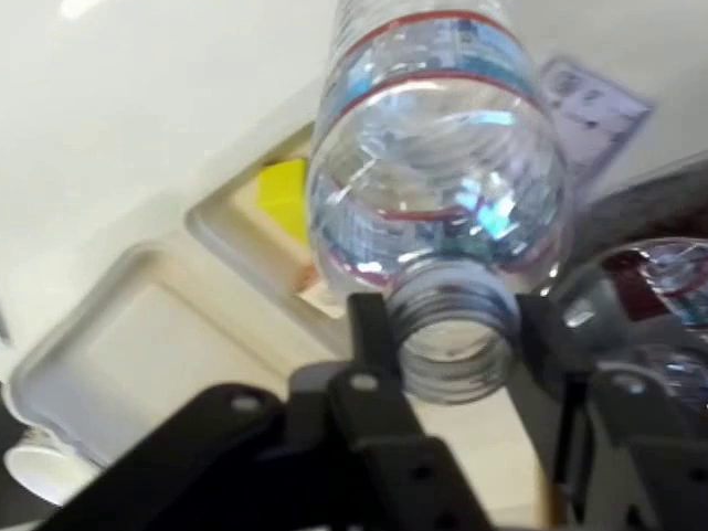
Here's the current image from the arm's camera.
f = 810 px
farther item, pixel (436,268) vs pixel (700,21): pixel (700,21)
pixel (532,140)-pixel (630,3) closer to camera: pixel (532,140)
range to pixel (403,108) (cm): 17.8
camera range to pixel (138,524) (cm): 9.2
pixel (376,201) depth (cm): 17.8
